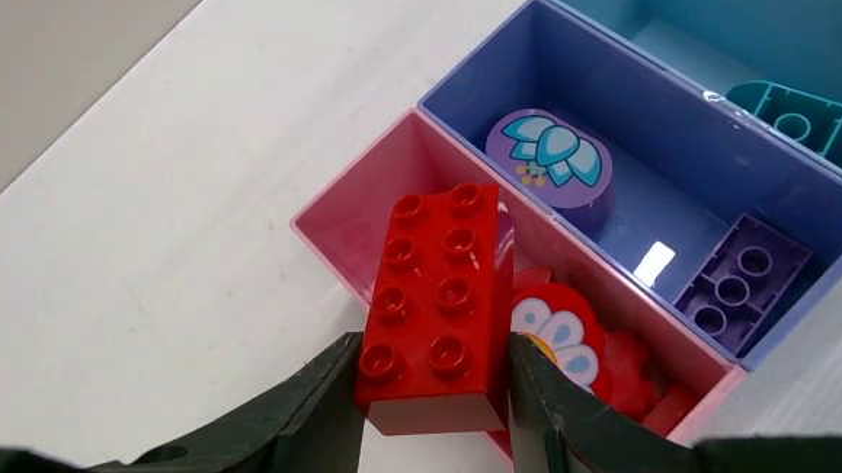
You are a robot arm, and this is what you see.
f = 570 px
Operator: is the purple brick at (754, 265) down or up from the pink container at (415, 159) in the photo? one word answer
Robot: down
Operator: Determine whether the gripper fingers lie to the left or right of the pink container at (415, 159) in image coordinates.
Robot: right
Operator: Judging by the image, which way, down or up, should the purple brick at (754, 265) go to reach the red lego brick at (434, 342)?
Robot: down
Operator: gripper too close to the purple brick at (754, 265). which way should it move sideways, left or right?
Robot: left
